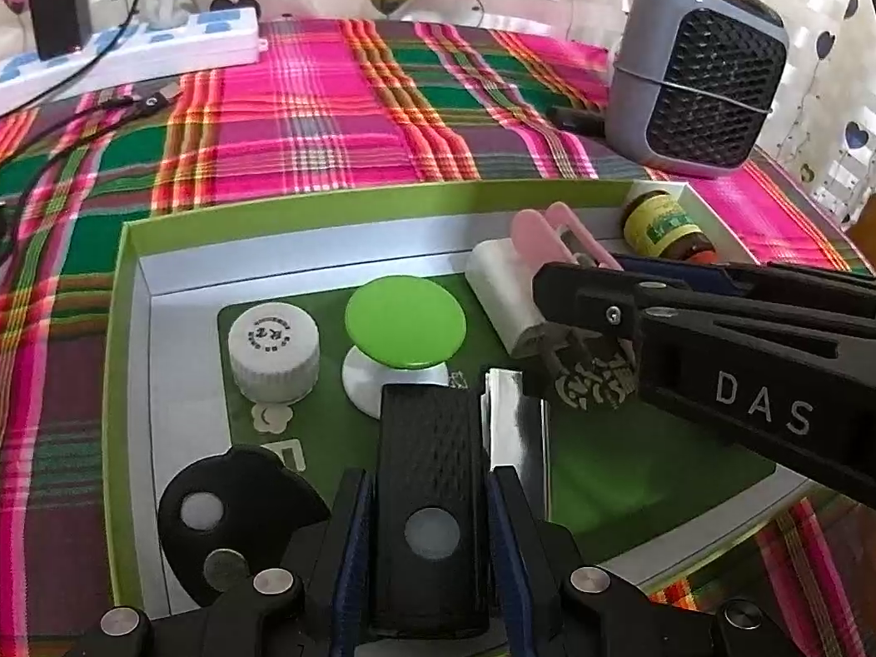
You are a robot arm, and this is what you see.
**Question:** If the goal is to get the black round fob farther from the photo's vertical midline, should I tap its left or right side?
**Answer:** right

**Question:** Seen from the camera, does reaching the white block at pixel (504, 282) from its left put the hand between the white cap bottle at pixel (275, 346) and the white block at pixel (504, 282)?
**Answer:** yes

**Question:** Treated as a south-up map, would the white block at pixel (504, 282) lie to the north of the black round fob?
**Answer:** no

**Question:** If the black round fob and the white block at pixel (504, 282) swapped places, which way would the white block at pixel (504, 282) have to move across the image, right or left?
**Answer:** left

